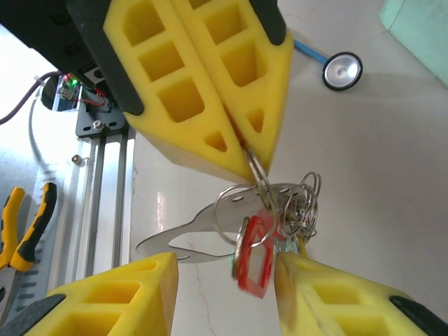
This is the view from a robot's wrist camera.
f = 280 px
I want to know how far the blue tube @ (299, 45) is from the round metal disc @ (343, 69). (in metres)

Roughly 0.073 metres

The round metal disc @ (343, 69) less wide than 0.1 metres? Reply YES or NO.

YES

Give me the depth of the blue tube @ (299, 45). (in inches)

Roughly 14.4 inches

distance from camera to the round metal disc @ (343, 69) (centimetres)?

Roughly 32.7 centimetres

